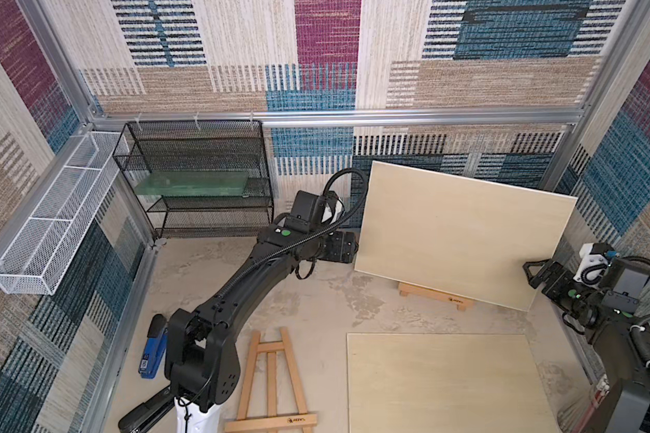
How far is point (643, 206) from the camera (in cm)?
81.2
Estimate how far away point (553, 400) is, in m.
0.883
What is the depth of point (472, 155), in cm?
108.3
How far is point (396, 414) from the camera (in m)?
0.868
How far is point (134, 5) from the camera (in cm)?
77.2
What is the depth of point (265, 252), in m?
0.645
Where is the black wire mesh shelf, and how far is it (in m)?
(186, 175), 1.084 m
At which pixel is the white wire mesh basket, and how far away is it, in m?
(40, 249), 0.732 m
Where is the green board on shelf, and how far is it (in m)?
(158, 182), 1.003 m
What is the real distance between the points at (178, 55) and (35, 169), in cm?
37.9
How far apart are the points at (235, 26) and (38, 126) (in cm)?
44.9
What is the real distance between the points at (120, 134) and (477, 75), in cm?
83.5
